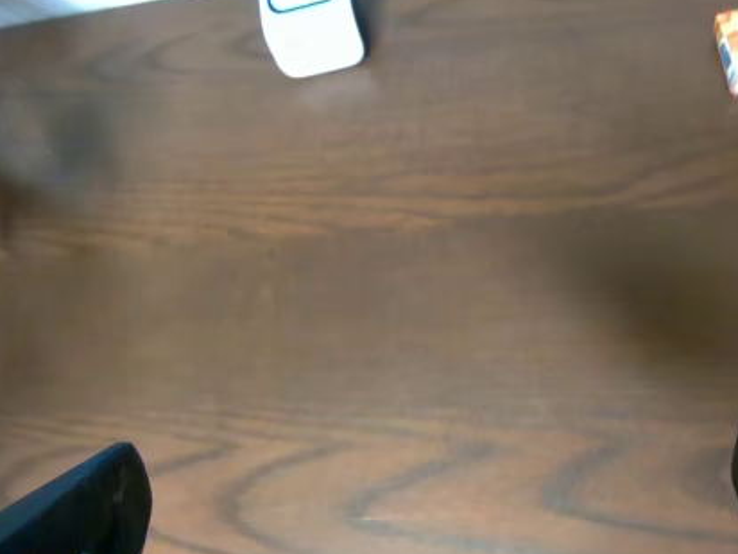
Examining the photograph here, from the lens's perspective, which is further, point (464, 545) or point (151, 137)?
point (151, 137)

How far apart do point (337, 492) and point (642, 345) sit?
239mm

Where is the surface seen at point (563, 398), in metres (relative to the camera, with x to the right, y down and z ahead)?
(0.136, 0.085, 0.394)

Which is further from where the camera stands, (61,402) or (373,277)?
(61,402)

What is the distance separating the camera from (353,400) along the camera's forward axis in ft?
1.45

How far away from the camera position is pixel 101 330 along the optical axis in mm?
541

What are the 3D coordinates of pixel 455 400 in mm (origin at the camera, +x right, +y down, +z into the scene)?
(64, 89, 417)

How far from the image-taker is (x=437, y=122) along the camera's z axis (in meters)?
0.53

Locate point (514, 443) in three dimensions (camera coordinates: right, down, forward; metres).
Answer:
(0.101, 0.114, 0.392)

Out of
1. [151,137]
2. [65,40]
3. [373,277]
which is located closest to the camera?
[373,277]

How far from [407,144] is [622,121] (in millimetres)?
187

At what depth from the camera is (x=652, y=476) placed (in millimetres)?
357

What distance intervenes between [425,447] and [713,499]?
18.7cm

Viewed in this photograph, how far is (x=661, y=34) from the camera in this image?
49.2 cm

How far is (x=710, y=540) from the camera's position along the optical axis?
13.15 inches

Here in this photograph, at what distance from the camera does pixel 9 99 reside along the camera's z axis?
2.394ft

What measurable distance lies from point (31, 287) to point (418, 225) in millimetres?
382

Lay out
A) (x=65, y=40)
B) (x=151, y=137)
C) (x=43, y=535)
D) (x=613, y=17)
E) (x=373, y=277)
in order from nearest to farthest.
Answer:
1. (x=43, y=535)
2. (x=373, y=277)
3. (x=613, y=17)
4. (x=151, y=137)
5. (x=65, y=40)

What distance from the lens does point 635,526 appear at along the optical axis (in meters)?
0.35

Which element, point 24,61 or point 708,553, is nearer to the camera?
point 708,553

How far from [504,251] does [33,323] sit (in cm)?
43.8

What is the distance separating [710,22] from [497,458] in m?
0.42

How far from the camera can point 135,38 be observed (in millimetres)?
709
